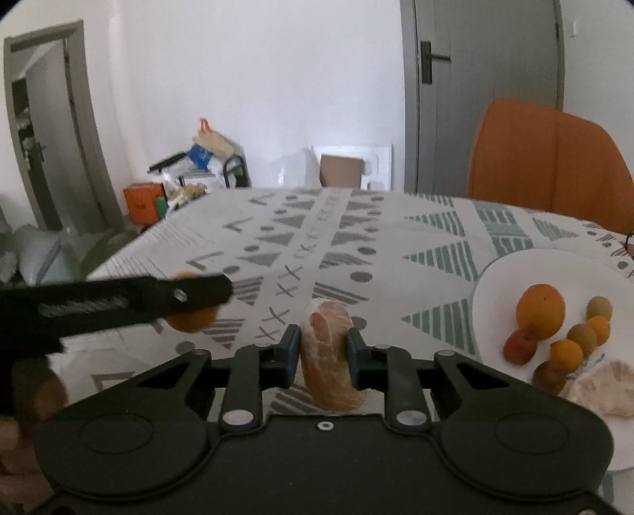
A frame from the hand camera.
What's the range from the camera to the cluttered rack seen at (198, 165), in inches? Number only.
64.3
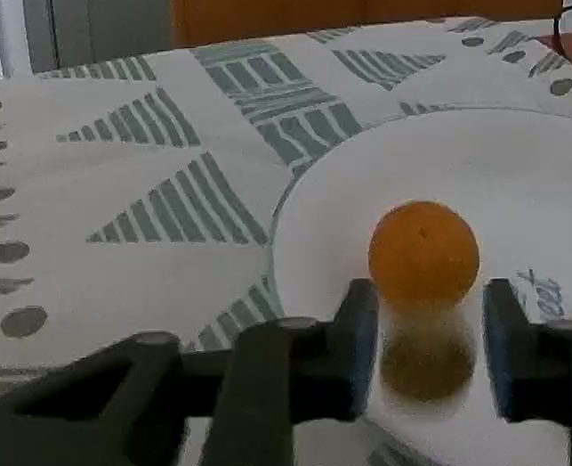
What's the range from the camera to the orange seen at (423, 263), in inches? Number only.
9.0
